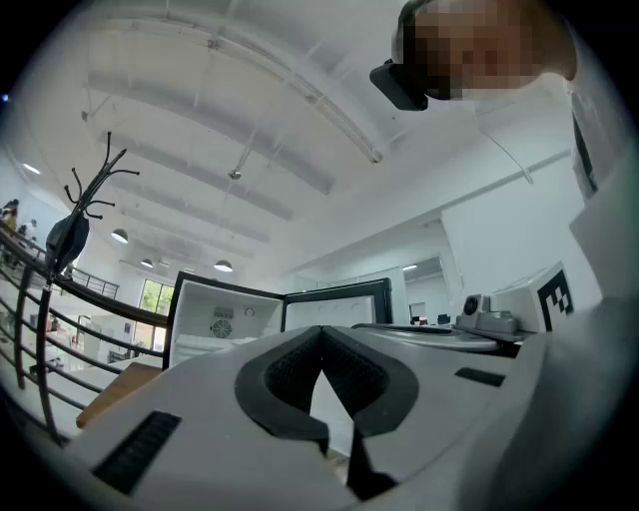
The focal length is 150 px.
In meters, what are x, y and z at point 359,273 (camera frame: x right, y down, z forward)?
(1.125, 0.566, 4.201)

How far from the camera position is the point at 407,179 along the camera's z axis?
220.5 centimetres

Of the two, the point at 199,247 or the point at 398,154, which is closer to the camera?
the point at 398,154

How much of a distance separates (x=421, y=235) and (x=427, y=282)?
1.306 meters

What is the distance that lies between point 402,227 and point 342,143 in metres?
1.928

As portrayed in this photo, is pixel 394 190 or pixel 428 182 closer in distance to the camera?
pixel 428 182

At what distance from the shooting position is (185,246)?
4.765 m

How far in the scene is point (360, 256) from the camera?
4.037m

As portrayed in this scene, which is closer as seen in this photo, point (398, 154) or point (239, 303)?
point (239, 303)

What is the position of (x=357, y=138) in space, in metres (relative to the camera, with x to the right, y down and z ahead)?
(0.658, -2.046, 2.228)

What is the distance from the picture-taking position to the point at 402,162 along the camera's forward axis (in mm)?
2303

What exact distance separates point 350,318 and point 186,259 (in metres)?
7.308

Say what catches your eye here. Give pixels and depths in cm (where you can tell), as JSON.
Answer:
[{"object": "railing", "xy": [40, 329]}, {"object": "small white fridge", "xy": [225, 321], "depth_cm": 65.9}]

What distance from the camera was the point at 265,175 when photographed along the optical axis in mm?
3143

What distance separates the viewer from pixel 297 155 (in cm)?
276.9

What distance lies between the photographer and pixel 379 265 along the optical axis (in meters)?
3.879

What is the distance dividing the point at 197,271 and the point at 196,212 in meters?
2.829

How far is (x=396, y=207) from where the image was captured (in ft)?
7.518
